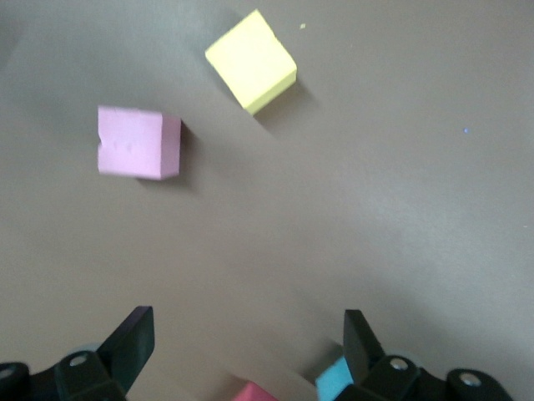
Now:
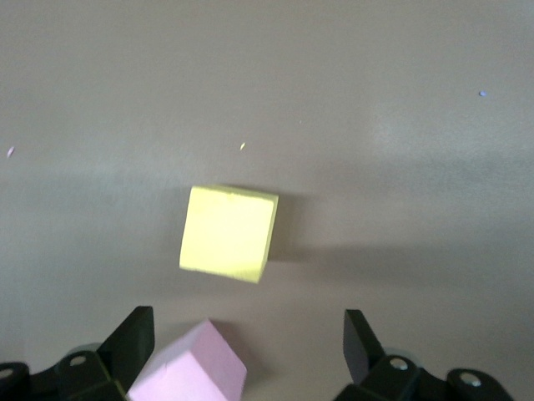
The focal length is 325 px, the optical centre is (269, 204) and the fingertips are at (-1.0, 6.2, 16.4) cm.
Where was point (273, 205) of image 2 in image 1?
[295, 68]
